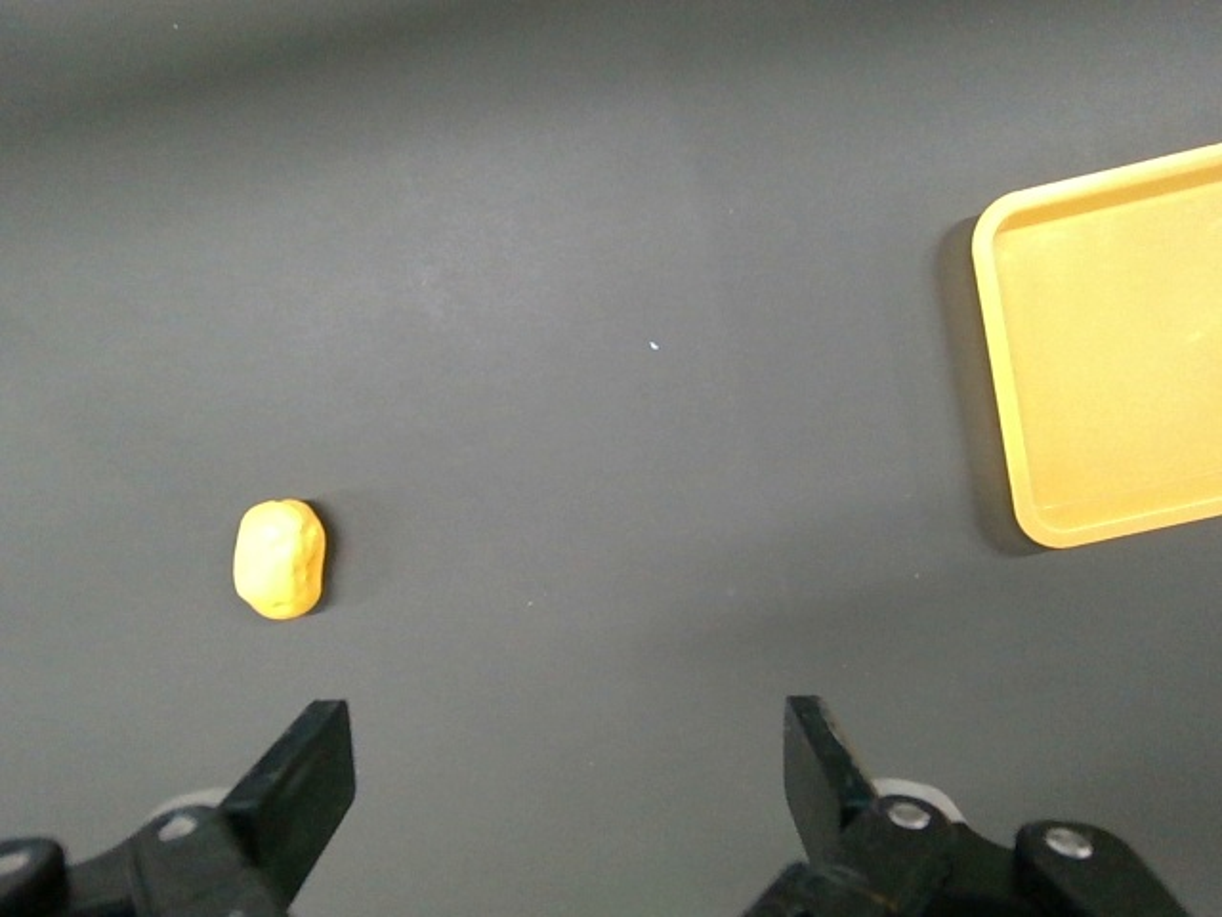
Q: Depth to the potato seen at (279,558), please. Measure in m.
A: 0.545 m.
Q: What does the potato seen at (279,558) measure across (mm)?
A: Maybe 65 mm.
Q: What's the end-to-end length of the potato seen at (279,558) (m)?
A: Probably 0.092 m.
